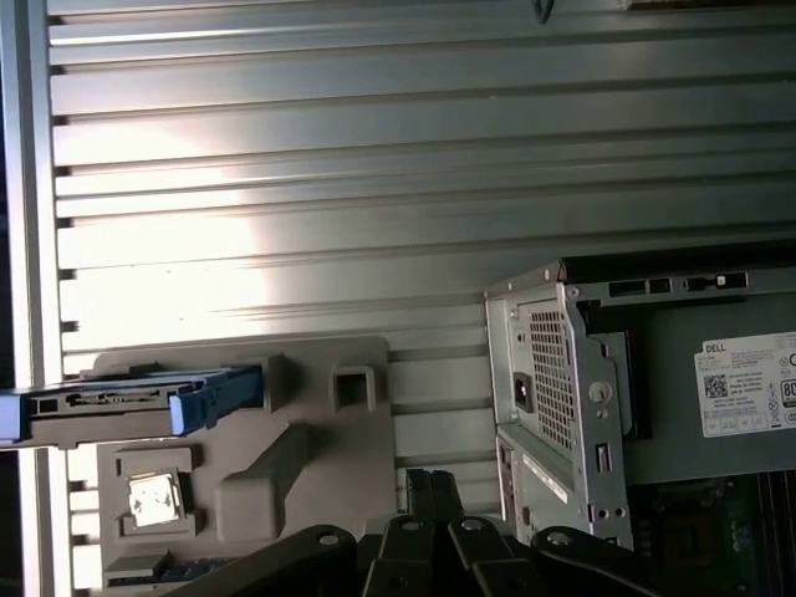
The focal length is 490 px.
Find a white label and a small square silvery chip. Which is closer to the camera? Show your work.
White label: at (744, 373), depth ≈ 21.8 cm
Small square silvery chip: at (156, 500), depth ≈ 34.6 cm
Comparison: 21.8 < 34.6
Closer: white label
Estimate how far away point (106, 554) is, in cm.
35.5
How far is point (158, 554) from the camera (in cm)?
35.4
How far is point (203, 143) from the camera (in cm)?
37.7
